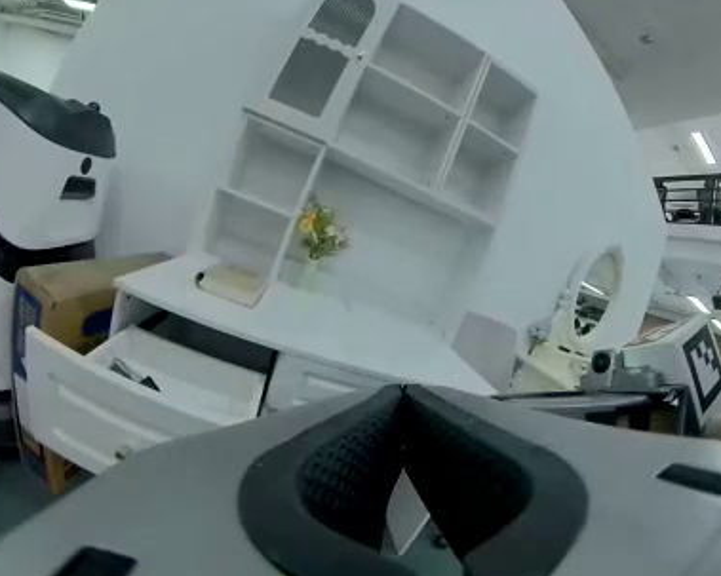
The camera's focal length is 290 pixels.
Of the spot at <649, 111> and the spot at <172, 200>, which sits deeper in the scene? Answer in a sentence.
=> Of the spot at <649, 111> and the spot at <172, 200>, the more remote from the camera is the spot at <649, 111>.
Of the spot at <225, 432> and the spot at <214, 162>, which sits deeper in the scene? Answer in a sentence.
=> Of the spot at <225, 432> and the spot at <214, 162>, the more remote from the camera is the spot at <214, 162>.
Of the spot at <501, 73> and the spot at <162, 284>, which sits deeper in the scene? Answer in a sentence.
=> Of the spot at <501, 73> and the spot at <162, 284>, the more remote from the camera is the spot at <501, 73>.
